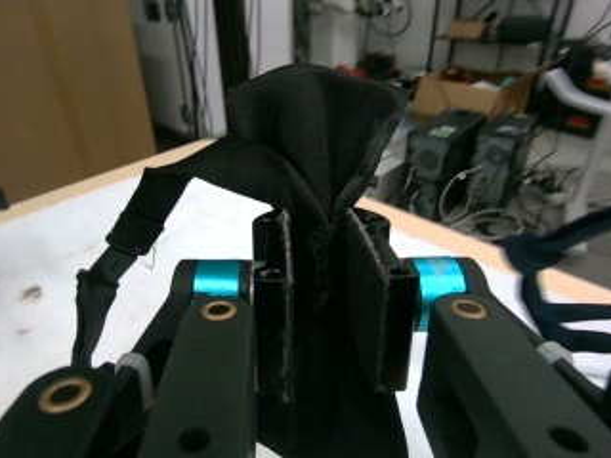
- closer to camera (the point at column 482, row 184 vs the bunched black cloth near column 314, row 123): bunched black cloth near column 314, row 123
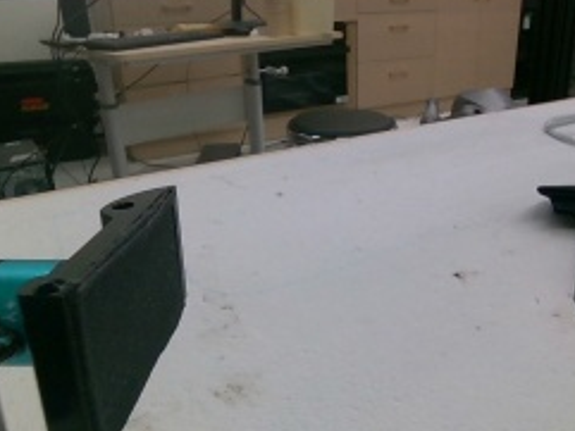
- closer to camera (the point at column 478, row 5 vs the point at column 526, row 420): point at column 526, row 420
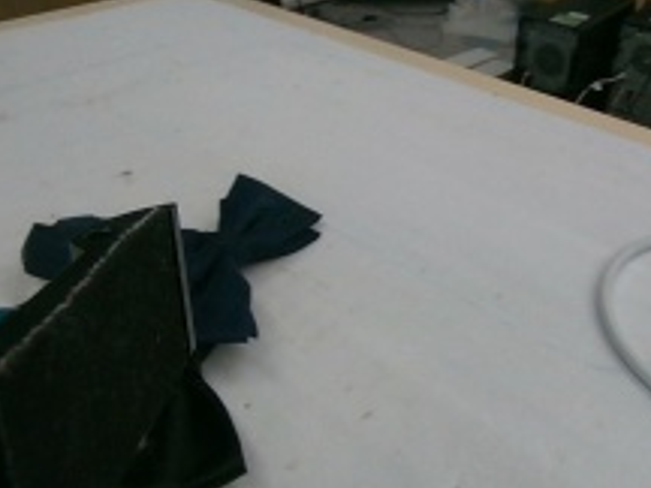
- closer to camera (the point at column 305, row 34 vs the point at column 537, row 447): point at column 537, row 447
